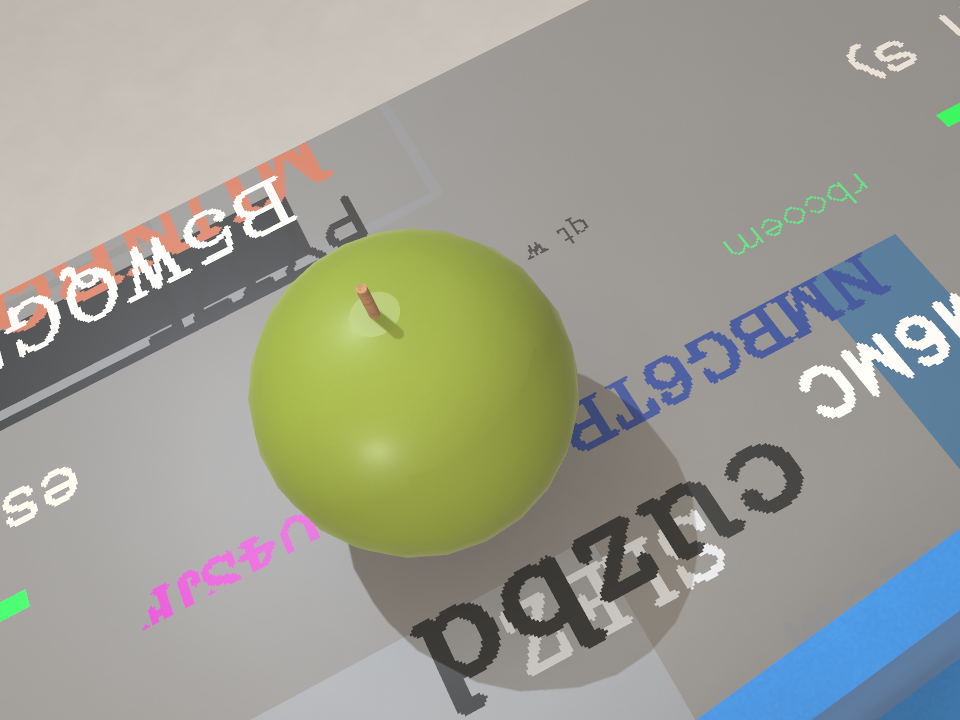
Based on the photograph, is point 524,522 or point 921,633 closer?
point 921,633

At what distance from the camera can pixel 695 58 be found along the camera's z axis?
350 mm

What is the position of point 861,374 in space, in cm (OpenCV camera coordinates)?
(10.0, 0.4, 28.6)

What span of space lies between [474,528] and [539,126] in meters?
0.154

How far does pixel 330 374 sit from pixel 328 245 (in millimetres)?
117

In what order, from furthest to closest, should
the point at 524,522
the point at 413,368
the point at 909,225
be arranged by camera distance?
the point at 909,225 → the point at 524,522 → the point at 413,368

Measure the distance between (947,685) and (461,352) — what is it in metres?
0.132

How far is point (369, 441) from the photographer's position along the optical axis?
22.9 cm

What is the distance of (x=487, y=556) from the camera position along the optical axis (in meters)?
0.281

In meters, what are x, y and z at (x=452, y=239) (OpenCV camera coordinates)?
(-0.006, -0.028, 0.255)

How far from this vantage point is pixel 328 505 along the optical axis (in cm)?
24.0

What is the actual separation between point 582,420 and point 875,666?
0.413ft

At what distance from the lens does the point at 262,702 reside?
0.274 meters

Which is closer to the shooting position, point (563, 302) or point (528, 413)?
point (528, 413)

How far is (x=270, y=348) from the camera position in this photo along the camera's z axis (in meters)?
0.246

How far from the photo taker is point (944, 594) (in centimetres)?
18.3

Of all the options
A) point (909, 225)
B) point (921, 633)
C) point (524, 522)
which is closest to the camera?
point (921, 633)

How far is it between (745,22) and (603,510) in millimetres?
174

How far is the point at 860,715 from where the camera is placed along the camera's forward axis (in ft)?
0.707

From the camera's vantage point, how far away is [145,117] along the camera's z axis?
1482 mm

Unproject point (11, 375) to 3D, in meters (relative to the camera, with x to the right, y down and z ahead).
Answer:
(-0.146, 0.005, 0.340)

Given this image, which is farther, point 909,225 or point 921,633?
point 909,225

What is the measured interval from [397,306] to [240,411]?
10.1 centimetres
